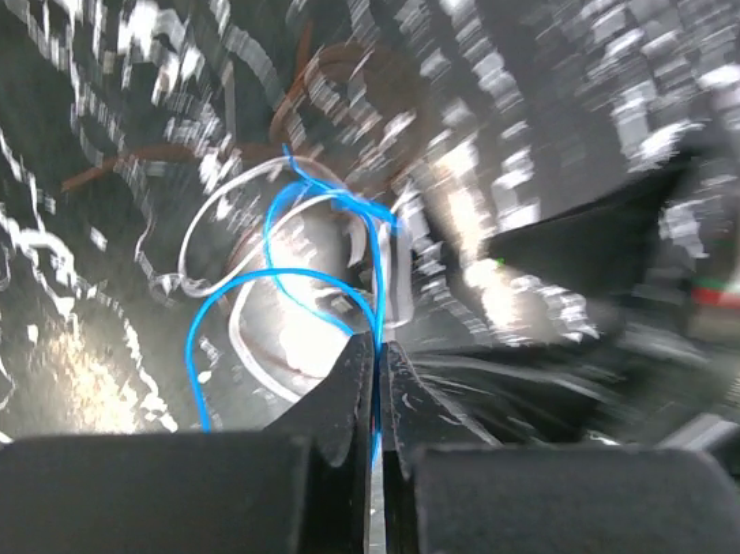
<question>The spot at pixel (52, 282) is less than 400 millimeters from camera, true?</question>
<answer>yep</answer>
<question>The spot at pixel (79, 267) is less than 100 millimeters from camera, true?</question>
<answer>nope</answer>
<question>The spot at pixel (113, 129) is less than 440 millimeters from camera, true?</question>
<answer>yep</answer>
